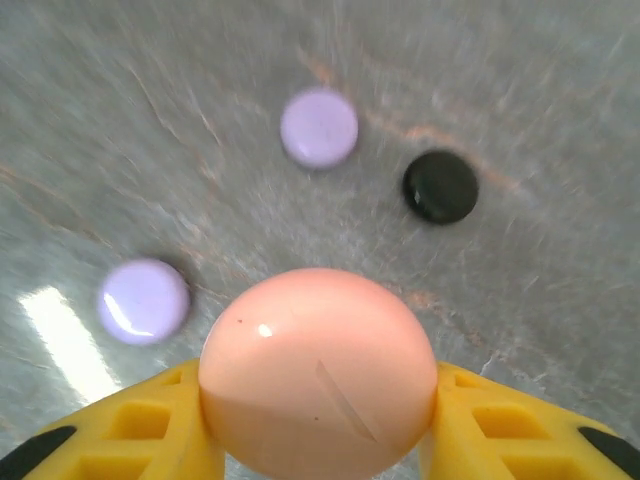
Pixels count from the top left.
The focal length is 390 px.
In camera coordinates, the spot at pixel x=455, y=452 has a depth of 0.064m.
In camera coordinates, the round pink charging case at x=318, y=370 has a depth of 0.071m.
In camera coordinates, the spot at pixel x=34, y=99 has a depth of 0.244m.
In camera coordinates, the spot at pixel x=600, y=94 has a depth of 0.286m.
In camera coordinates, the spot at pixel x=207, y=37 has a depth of 0.260m.
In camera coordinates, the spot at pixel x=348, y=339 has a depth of 0.071m.
